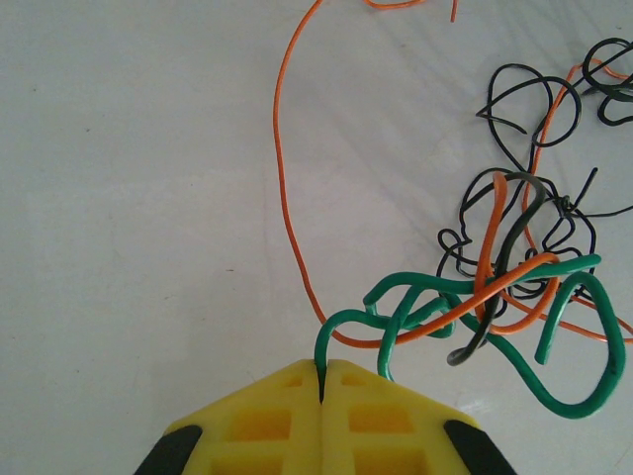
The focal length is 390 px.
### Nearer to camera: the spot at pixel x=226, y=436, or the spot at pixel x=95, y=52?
spot at pixel x=226, y=436

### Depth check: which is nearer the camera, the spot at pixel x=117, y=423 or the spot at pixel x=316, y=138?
spot at pixel x=117, y=423

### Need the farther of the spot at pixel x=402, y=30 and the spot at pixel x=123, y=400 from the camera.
spot at pixel x=402, y=30

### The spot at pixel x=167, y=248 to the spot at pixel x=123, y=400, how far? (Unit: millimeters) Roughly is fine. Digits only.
59

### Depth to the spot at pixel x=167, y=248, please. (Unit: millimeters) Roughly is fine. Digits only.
155

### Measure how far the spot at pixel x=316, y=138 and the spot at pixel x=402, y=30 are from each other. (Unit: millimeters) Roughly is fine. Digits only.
77

